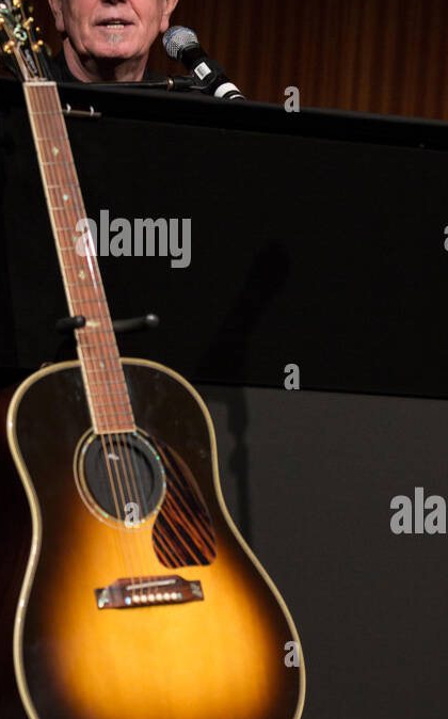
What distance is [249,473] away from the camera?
2.54 m

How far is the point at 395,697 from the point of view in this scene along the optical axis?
2.59 metres

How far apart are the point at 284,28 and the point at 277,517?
2355 mm

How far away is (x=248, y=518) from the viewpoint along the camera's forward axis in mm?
2543

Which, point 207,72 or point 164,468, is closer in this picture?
point 164,468

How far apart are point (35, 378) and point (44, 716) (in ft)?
1.36

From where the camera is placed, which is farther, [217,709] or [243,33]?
[243,33]

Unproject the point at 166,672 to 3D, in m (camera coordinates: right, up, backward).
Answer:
(-0.07, -0.37, -2.16)

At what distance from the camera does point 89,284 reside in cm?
234

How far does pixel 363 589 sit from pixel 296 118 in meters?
0.68

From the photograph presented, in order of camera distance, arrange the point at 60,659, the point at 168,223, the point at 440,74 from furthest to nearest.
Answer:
the point at 440,74, the point at 168,223, the point at 60,659

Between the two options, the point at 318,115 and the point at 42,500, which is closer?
the point at 42,500

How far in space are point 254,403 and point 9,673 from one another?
1.98ft

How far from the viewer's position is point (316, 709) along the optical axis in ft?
8.37

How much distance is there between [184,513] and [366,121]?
26.8 inches

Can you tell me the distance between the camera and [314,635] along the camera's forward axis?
2.56 meters

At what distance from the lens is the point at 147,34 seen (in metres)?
3.30

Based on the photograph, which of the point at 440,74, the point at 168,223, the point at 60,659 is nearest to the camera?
the point at 60,659

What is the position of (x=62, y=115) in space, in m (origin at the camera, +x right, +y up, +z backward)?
(-0.22, 0.33, -2.40)

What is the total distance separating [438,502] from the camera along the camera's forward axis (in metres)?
2.65

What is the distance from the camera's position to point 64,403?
2247mm

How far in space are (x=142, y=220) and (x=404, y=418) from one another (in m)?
0.50

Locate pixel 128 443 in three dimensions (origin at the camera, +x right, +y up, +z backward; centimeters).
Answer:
(-12, -11, -227)
